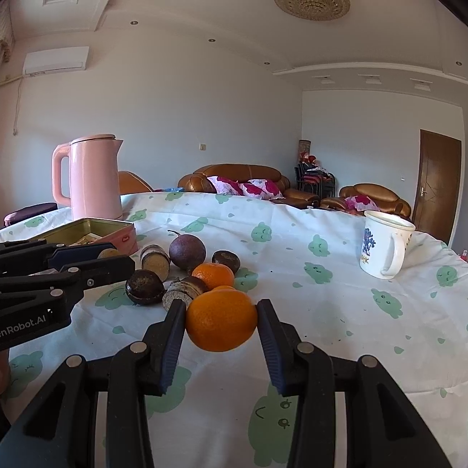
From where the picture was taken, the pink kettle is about 0.447 m away.
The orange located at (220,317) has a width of 0.038 m.
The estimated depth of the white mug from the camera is 0.264 m.
